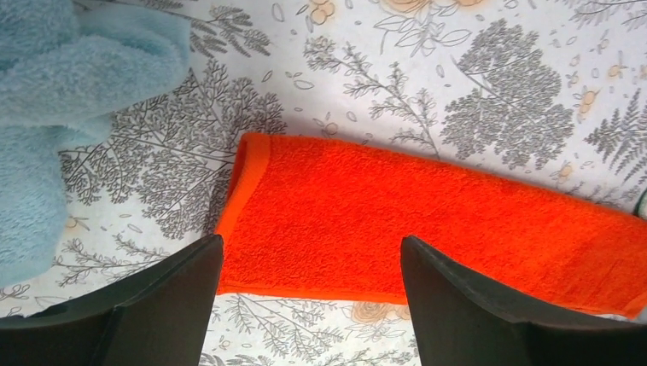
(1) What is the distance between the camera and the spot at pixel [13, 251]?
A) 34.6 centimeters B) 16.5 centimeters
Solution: B
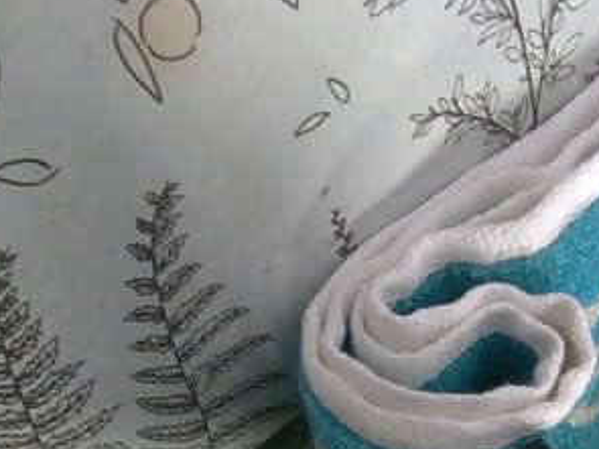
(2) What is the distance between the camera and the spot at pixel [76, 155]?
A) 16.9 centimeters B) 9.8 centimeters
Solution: B
